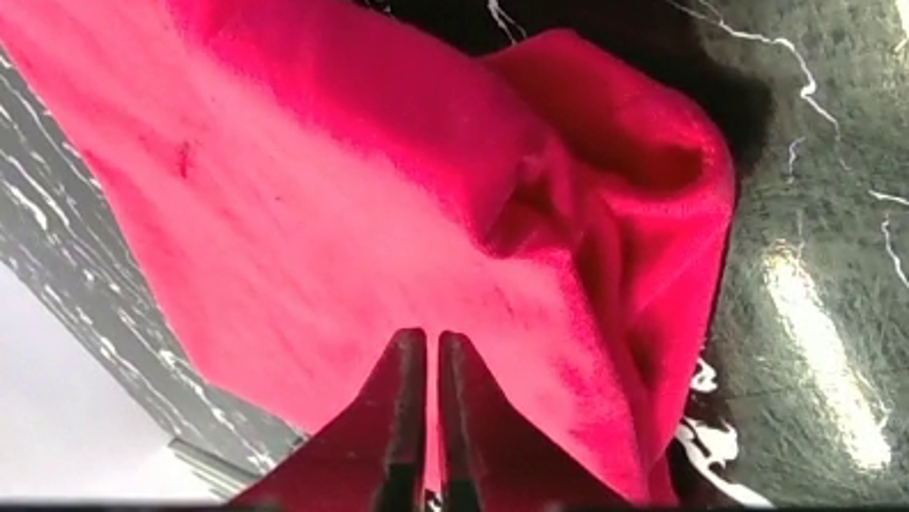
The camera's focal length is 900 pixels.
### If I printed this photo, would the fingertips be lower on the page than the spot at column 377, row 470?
no

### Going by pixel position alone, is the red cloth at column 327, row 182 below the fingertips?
no

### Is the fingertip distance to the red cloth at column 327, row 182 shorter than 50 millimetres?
no

